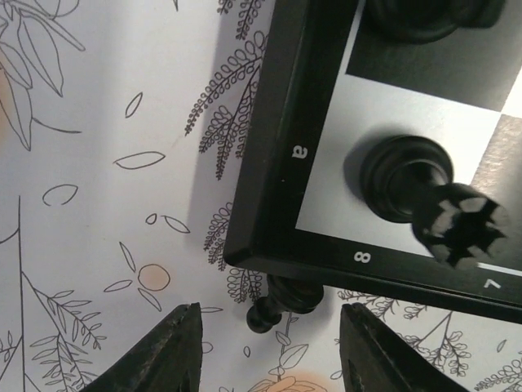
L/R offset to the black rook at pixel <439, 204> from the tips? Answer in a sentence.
The lateral shift required before the jaws line up with the black rook at pixel <439, 204> is 23 millimeters right.
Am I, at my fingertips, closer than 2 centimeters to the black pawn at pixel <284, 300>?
yes
